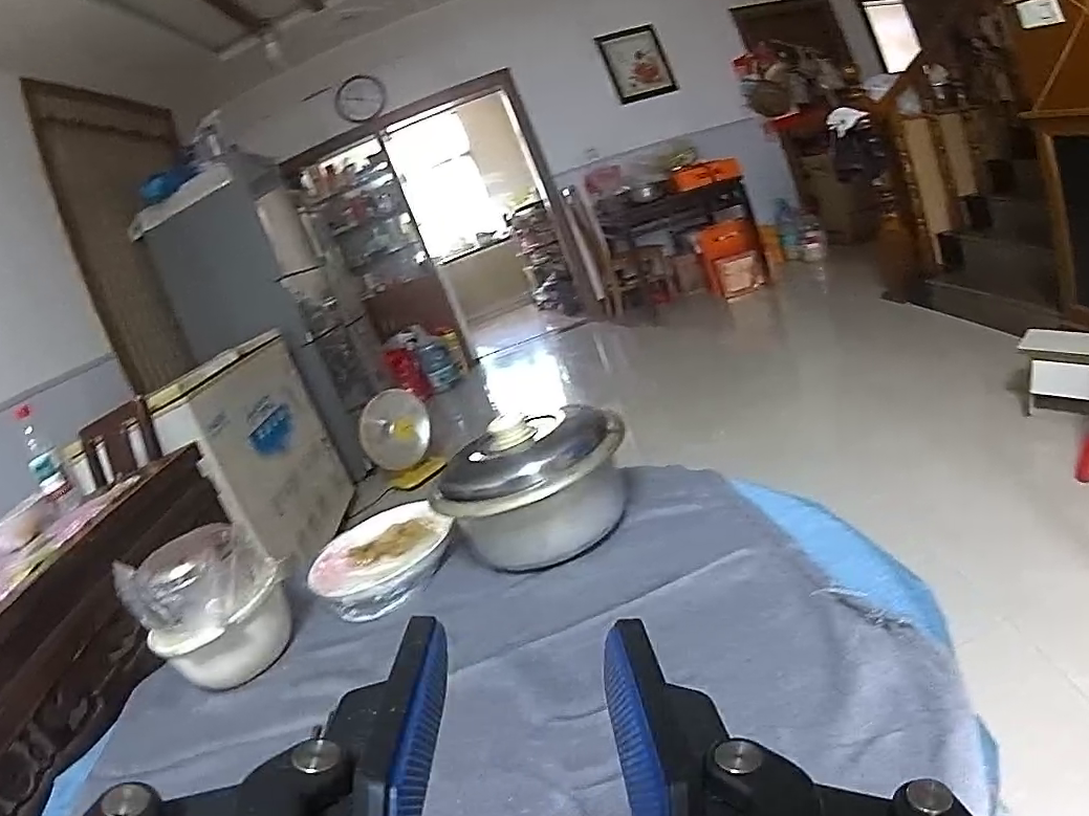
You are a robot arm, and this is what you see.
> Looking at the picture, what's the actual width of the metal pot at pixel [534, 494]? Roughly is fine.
0.19m
